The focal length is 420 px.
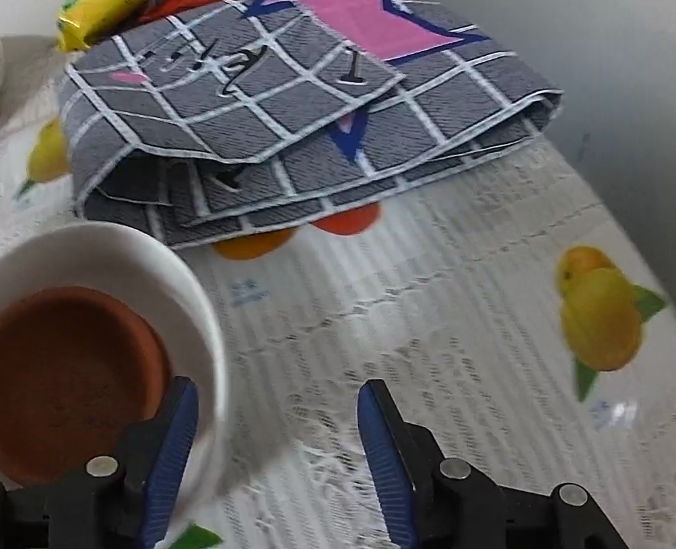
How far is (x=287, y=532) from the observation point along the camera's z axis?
0.430ft

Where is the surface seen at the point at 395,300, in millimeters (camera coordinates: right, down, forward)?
(25, 11, 177)

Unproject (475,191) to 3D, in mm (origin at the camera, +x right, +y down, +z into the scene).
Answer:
(73, -43, 207)

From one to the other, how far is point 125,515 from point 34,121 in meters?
0.33

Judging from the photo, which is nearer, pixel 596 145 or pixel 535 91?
pixel 535 91

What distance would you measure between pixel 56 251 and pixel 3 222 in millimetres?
137

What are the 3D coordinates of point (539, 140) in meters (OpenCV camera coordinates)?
(0.127, -0.082, 0.227)

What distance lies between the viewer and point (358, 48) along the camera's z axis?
214mm

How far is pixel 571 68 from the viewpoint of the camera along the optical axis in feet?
1.00

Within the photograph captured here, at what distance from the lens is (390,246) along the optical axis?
19.1cm

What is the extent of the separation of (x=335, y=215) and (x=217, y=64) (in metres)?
0.12

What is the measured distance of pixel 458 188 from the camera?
0.680 feet

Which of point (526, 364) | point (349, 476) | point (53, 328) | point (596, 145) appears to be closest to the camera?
point (53, 328)

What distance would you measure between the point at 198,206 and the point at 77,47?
0.869 ft

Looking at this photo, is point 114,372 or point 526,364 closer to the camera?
point 114,372

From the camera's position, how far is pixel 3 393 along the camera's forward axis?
3.91 inches

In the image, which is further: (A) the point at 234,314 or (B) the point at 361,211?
(B) the point at 361,211

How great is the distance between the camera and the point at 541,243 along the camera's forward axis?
0.635 feet

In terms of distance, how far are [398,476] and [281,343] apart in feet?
0.33

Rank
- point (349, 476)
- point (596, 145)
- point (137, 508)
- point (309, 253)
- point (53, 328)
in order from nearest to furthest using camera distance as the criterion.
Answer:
point (137, 508) → point (53, 328) → point (349, 476) → point (309, 253) → point (596, 145)

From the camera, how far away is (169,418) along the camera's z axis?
0.283 ft

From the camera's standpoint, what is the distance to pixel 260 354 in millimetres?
165

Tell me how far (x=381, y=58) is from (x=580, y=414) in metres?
0.21
